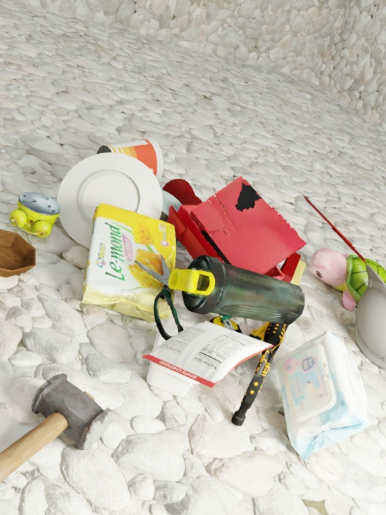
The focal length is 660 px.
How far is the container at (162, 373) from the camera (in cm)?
102.6
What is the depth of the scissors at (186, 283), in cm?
108.4
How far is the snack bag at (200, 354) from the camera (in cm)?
96.2
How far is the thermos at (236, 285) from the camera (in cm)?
108.0
